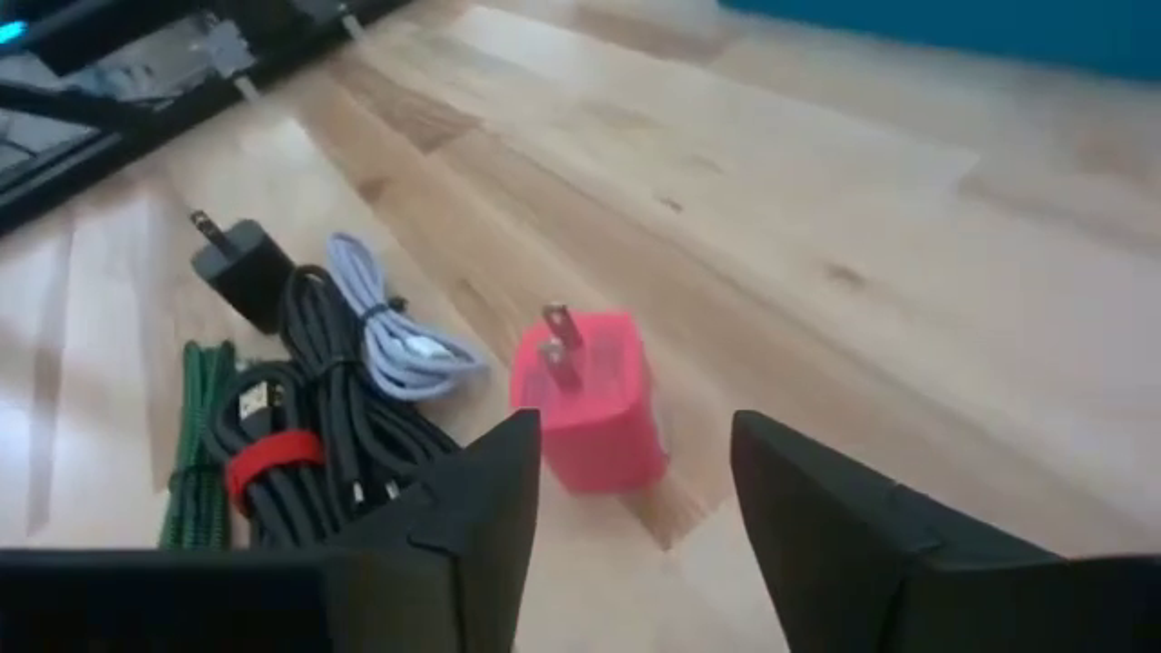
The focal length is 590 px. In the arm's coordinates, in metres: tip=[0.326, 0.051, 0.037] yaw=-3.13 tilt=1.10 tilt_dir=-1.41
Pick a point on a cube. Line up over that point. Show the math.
Cube: at (585, 403)
Going straight down, the gripper lands at: (688, 543)
Offset right in the picture ≈ -0.017 m
Offset up in the picture ≈ 0.022 m
Picture right, in the arm's axes = (cos(yaw), sin(yaw)) = (cos(-3.13), sin(-3.13)) = (-1.000, -0.012)
Picture up, in the arm's axes = (-sin(yaw), cos(yaw)) = (0.012, -1.000)
Move = offset right × picture right + offset up × picture up = -0.017 × (-1.000, -0.012) + 0.022 × (0.012, -1.000) = (0.017, -0.022) m
Goal = tip + move = (0.326, 0.051) + (0.017, -0.022) = (0.343, 0.029) m
Distance to move = √(0.017² + (-0.022)²) = 0.028 m
Already lined up (within 0.02 m)? 0.028 ≥ 0.02, so no
